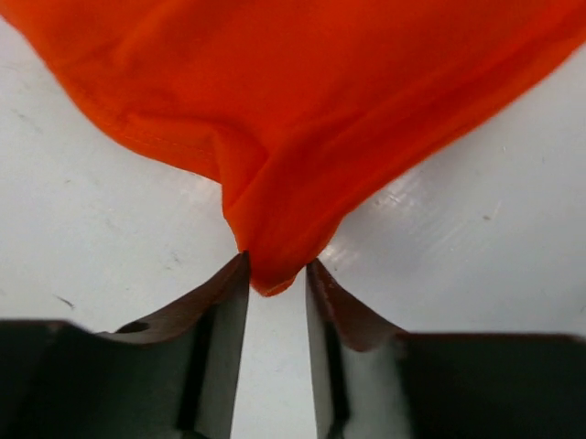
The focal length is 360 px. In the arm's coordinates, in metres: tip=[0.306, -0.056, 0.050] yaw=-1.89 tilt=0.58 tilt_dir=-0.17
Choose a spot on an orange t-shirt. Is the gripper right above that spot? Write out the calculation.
Orange t-shirt: pixel (299, 102)
Spot straight below the gripper: (279, 257)
Offset right in the image ≈ 0.006 m
Offset up in the image ≈ 0.064 m
Image right, in the arm's axes = (cos(yaw), sin(yaw)) = (cos(-1.89), sin(-1.89)) = (-0.314, -0.949)
Image up, in the arm's axes = (-sin(yaw), cos(yaw)) = (0.949, -0.314)
Move = offset right · image right + offset up · image up = 0.006 · (-0.314, -0.949) + 0.064 · (0.949, -0.314) = (0.059, -0.026) m
Target = tip + move = (0.306, -0.056) + (0.059, -0.026) = (0.365, -0.082) m
Length of the move = √(0.059² + (-0.026)²) = 0.064 m
Lined up (within 0.02 m)? 0.064 ≥ 0.02, so no
